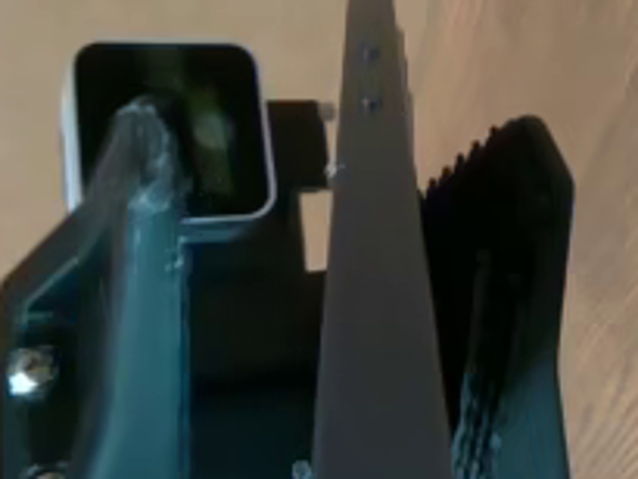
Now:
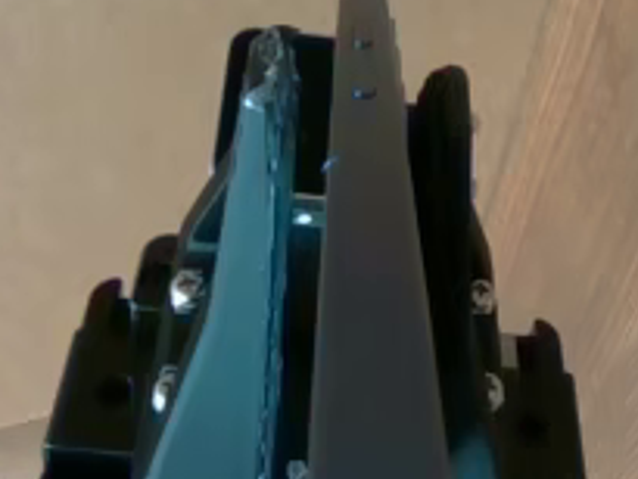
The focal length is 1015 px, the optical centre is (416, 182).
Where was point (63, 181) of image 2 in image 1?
out of view
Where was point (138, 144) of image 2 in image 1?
[25, 97]
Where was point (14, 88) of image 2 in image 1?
out of view
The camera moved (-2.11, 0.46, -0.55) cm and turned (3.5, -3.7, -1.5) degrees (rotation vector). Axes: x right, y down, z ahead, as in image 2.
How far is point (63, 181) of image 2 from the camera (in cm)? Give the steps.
Match in image 1: out of view, so can't triangulate
Estimated depth ≈ 60.4 cm
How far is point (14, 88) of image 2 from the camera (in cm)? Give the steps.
Match in image 1: out of view, so can't triangulate
Estimated depth ≈ 53.1 cm
